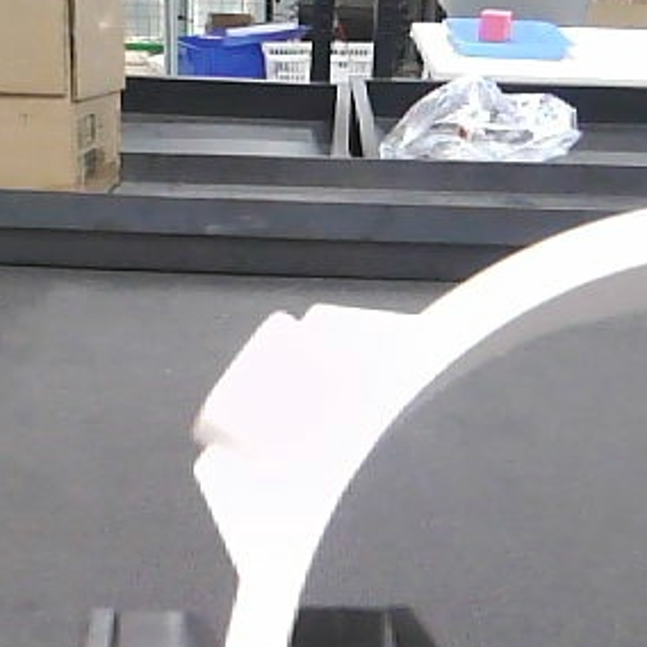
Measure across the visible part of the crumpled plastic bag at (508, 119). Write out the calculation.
Real span: about 25.6 cm
Endpoints: (399, 119), (577, 119)
Apparent span = 577 - 399 = 178 px
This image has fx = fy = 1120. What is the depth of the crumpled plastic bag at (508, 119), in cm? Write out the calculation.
Distance from the camera = focal length * real span / apparent span = 1120 * 25.6 / 178 = 161.1 cm
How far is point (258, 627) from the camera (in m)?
0.107
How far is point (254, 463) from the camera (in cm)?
13.5
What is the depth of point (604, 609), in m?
0.630
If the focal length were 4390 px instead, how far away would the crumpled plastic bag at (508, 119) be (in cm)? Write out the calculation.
Distance from the camera = focal length * real span / apparent span = 4390 * 25.6 / 178 = 631.4 cm
